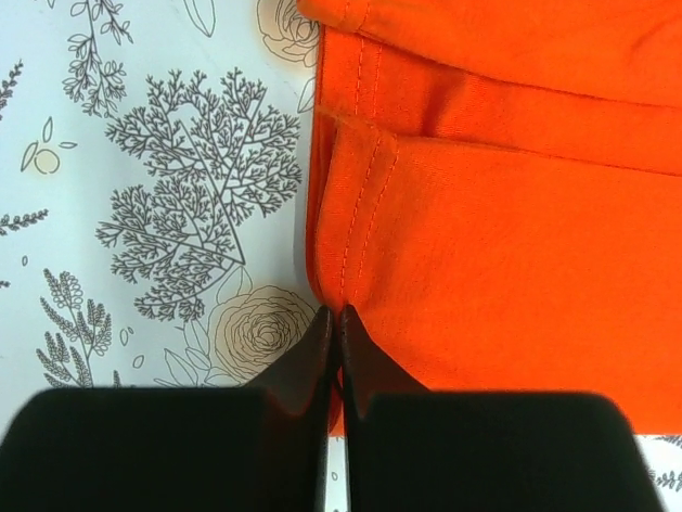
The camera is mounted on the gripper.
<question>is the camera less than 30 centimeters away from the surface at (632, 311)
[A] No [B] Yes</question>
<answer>[B] Yes</answer>
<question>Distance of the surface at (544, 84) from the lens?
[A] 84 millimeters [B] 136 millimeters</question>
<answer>[B] 136 millimeters</answer>
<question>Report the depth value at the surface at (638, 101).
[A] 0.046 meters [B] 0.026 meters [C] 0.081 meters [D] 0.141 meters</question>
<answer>[D] 0.141 meters</answer>
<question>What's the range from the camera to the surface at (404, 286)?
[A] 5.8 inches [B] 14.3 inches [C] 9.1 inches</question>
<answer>[A] 5.8 inches</answer>
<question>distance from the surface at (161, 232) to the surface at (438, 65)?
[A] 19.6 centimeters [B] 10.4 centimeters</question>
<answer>[B] 10.4 centimeters</answer>
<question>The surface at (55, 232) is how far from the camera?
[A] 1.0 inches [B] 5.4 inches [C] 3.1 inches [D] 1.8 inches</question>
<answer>[B] 5.4 inches</answer>
